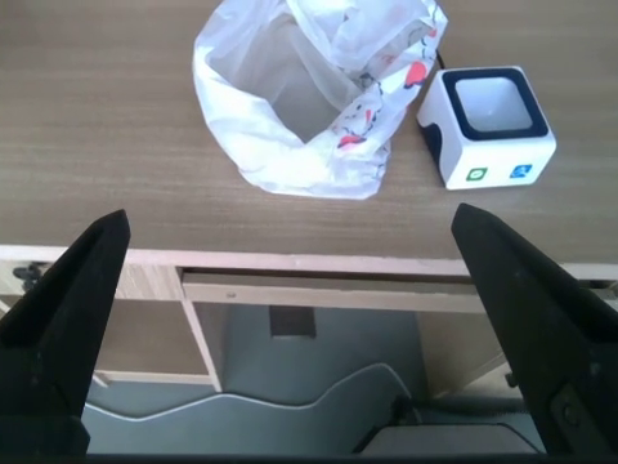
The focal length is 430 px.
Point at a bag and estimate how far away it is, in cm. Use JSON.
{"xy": [310, 68], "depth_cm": 51.9}
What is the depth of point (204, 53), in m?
0.403
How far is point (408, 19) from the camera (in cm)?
46.3
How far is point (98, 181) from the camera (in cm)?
43.5
